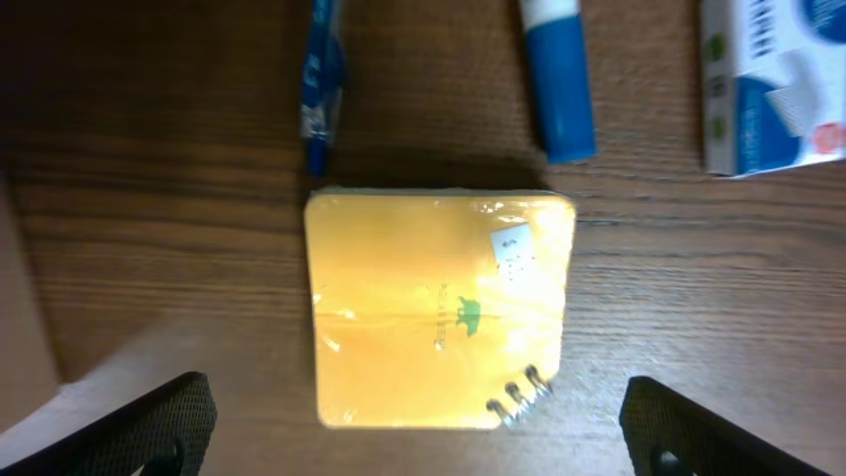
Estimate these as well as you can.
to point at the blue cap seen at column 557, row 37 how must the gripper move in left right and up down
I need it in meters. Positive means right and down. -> 0.037, -0.072
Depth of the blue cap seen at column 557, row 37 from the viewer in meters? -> 0.116
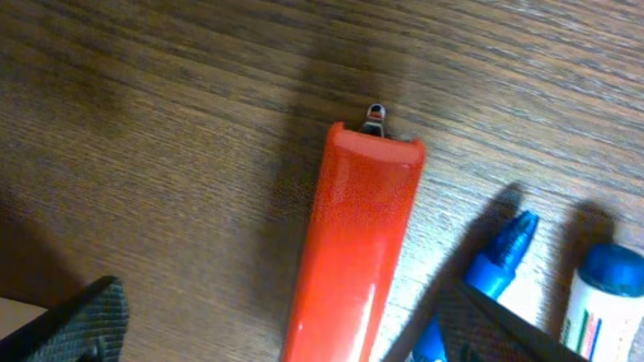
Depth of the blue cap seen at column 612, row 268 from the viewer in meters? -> 0.106
